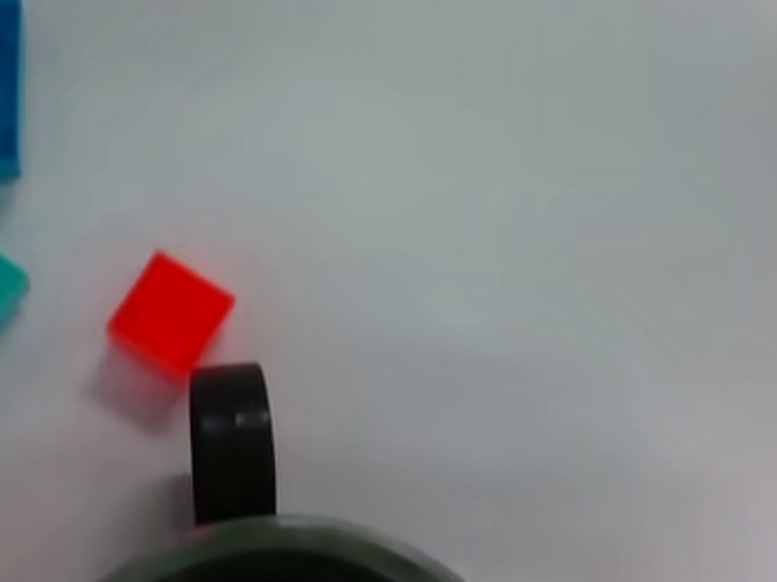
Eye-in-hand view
In this image, the depth of the small red block located at 166,322 is roughly 21 centimeters.
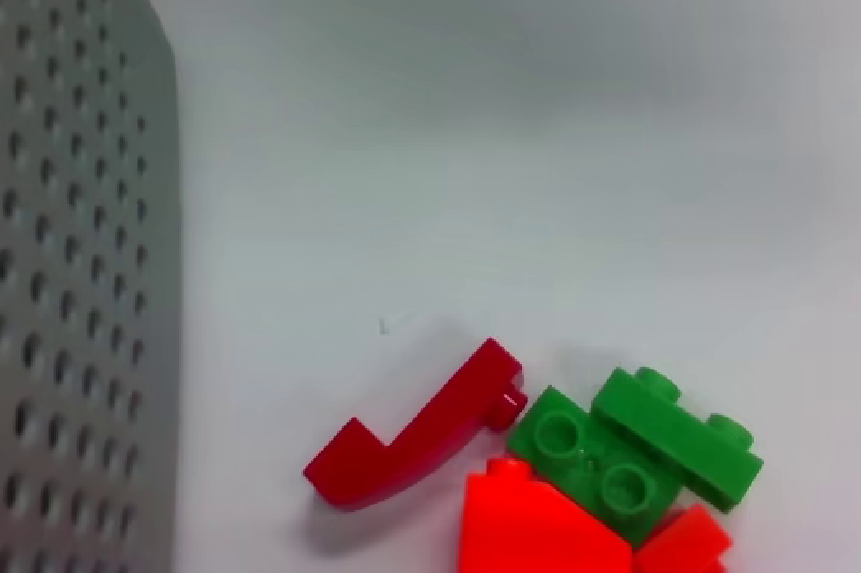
In this image, the depth of the green block located at 603,473 is roughly 20 centimeters.
